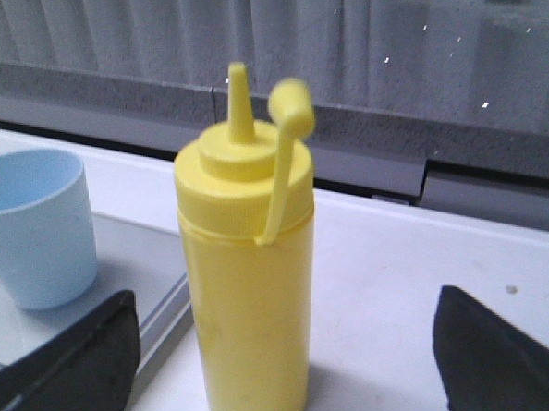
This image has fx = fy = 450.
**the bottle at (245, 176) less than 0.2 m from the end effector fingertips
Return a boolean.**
True

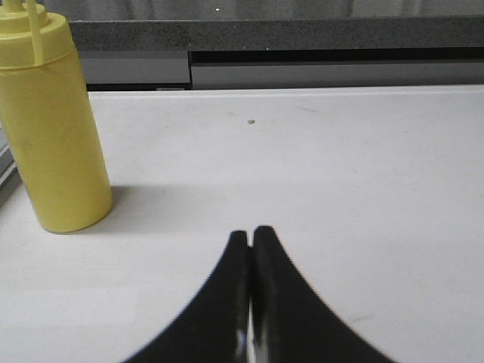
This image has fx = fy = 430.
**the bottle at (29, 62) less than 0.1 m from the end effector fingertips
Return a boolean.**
False

